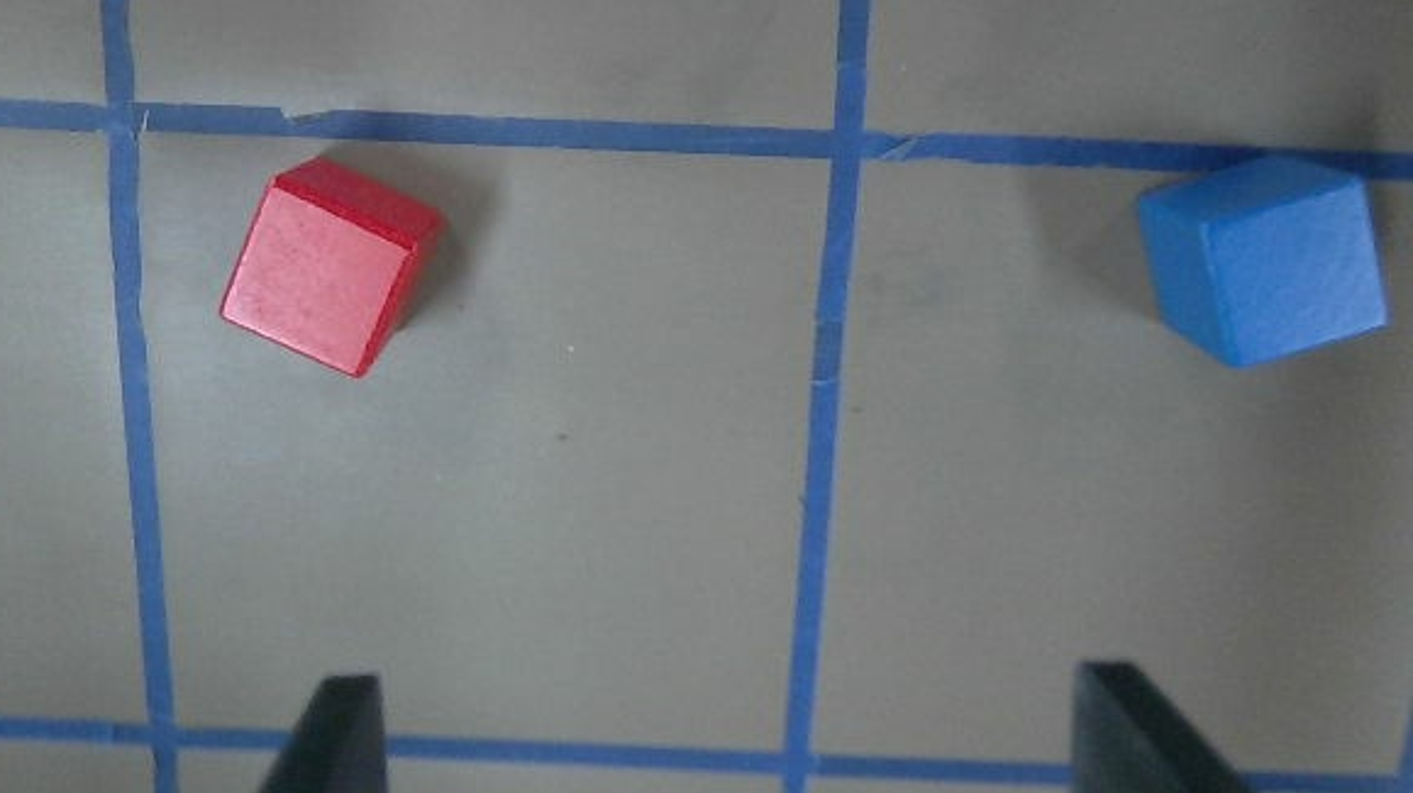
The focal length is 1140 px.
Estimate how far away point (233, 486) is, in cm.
41.6
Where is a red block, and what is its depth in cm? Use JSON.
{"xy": [335, 250], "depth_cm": 34.4}
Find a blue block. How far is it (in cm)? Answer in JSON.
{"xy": [1262, 262], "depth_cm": 34.0}
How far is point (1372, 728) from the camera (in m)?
0.43
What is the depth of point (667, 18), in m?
0.37
